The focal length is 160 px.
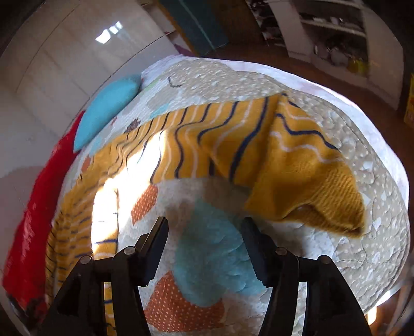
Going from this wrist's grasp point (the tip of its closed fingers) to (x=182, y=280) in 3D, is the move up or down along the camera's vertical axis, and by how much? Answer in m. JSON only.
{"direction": "down", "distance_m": 0.053}

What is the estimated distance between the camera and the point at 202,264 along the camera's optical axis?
0.118 metres

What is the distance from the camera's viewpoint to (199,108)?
221 mm

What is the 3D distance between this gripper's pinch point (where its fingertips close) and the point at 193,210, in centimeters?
2.2

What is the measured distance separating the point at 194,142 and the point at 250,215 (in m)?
0.092

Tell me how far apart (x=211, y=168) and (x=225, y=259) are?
8.8 centimetres

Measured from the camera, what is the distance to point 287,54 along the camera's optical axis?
1.201 metres

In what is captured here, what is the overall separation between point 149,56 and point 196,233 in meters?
2.217

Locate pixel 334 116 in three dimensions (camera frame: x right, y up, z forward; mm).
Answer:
(141, 67, 118)

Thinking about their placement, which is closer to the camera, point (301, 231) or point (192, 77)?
point (301, 231)

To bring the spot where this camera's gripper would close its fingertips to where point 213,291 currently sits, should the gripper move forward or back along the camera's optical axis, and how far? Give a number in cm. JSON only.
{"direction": "back", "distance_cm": 2.6}

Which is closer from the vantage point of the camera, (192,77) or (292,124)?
(292,124)

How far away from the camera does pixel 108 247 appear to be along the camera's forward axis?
172 millimetres

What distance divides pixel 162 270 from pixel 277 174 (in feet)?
0.431

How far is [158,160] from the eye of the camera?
208mm

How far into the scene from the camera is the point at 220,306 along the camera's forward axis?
3.67 inches

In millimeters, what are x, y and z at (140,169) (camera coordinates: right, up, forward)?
(-95, 13, 223)

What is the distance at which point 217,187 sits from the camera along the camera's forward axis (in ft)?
0.485

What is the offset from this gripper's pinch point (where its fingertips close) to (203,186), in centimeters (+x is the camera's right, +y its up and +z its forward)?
(-0.2, 2.8, 2.6)

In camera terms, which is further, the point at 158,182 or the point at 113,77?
the point at 113,77

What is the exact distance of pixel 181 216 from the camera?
0.150 m

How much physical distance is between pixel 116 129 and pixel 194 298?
0.475 meters

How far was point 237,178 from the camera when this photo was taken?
5.14 inches

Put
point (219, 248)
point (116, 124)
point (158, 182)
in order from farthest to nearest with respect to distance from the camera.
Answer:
point (116, 124), point (158, 182), point (219, 248)

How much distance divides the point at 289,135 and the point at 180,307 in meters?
0.174

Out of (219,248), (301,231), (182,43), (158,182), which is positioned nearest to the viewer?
(301,231)

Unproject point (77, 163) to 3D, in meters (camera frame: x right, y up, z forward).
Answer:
(-0.561, 0.064, 0.535)
